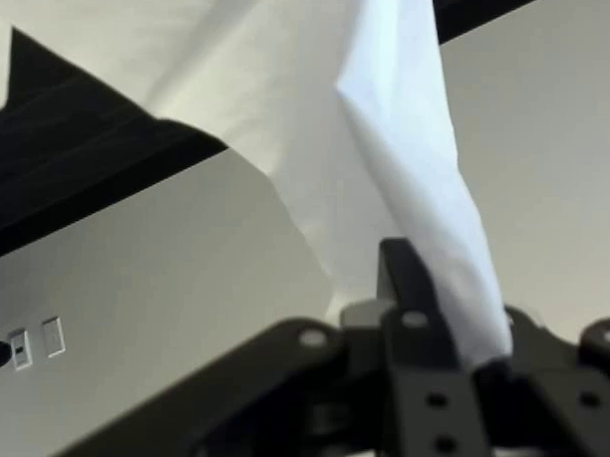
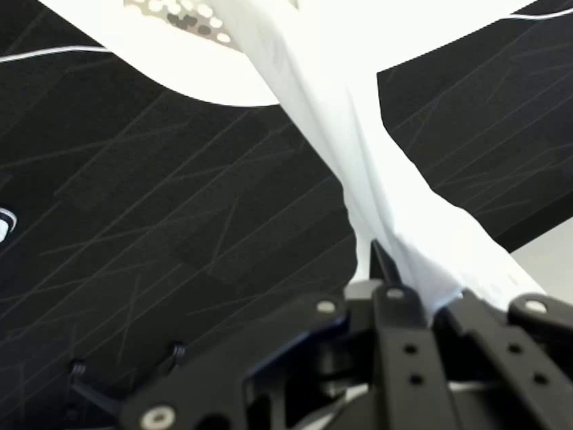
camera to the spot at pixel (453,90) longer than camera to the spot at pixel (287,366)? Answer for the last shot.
yes

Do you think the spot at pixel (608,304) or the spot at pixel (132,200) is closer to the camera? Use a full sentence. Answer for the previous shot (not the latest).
Of the spot at pixel (608,304) and the spot at pixel (132,200), the shallower in depth is the spot at pixel (608,304).

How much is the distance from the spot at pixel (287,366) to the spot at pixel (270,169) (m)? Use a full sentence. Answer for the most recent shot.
The direct distance between the spot at pixel (287,366) and the spot at pixel (270,169) works out to 1.49 m.

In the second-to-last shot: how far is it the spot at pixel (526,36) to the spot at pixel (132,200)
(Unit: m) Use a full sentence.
In the real scene, the spot at pixel (526,36) and the spot at pixel (132,200) are separated by 1.34 m, point to point.

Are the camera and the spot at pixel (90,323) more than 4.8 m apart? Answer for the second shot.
no

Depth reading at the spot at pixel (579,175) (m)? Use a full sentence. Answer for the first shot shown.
The z-distance from the camera to the spot at pixel (579,175) is 1.87 m.

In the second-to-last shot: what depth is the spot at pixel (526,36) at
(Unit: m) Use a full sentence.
The spot at pixel (526,36) appears at a camera distance of 2.00 m.

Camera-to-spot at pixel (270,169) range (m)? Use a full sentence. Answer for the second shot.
In camera coordinates, the spot at pixel (270,169) has a depth of 1.58 m.

